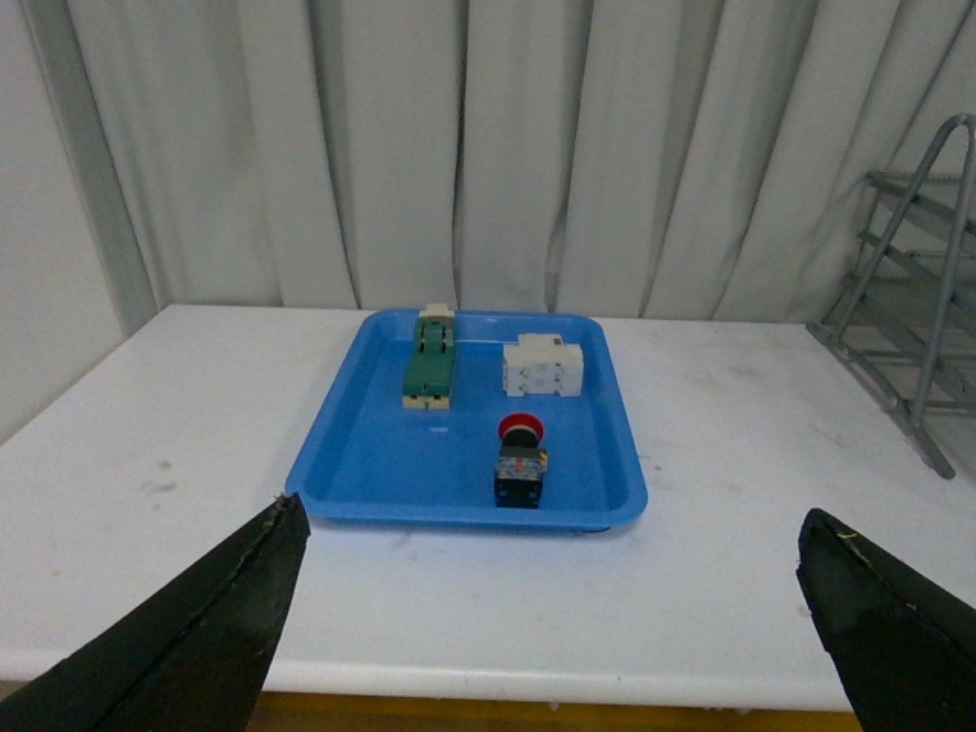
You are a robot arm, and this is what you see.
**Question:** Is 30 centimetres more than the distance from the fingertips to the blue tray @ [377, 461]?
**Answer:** No

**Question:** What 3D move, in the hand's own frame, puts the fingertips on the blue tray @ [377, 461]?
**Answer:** Left 10.1 centimetres / down 25.2 centimetres / forward 33.3 centimetres

